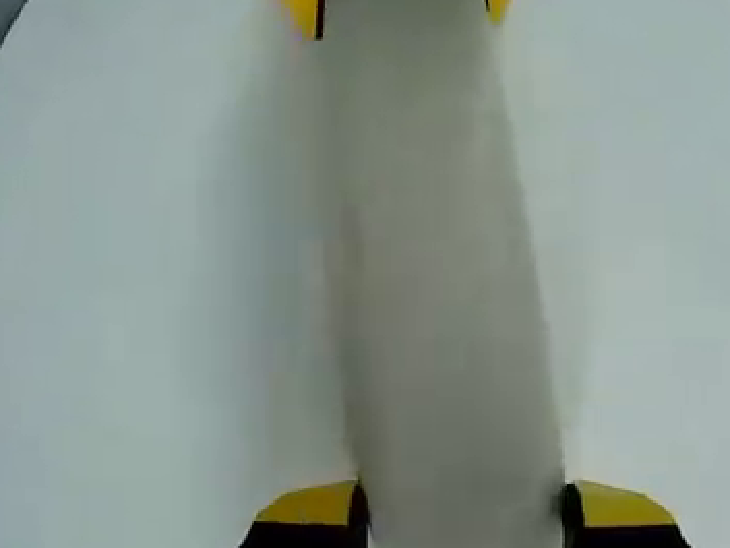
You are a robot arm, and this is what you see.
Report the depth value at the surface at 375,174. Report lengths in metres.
roughly 0.106 m
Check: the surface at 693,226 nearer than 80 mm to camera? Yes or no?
no
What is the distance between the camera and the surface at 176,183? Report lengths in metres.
roughly 0.151 m
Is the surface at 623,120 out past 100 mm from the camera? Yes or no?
yes
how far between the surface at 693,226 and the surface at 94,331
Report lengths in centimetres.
roughly 23.6 cm
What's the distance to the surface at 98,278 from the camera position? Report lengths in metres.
roughly 0.148 m
